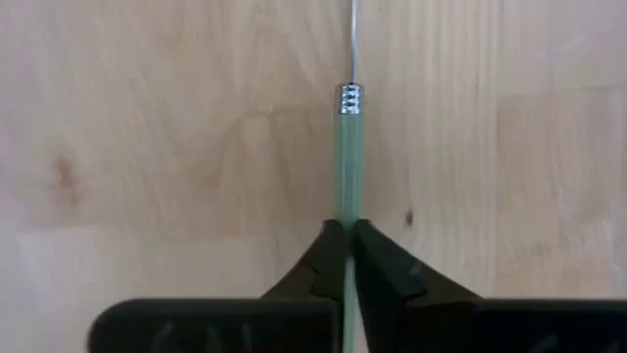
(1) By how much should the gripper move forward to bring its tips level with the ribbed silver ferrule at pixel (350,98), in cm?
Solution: 2.0 centimeters
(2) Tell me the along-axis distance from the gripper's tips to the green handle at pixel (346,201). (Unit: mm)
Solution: 13 millimeters
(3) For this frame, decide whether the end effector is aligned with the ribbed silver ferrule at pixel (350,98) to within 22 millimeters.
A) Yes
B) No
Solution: B)
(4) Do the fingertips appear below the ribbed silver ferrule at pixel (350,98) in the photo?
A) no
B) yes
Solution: B)
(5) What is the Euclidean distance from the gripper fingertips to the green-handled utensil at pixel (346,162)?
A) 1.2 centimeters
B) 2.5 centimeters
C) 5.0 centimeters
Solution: B)
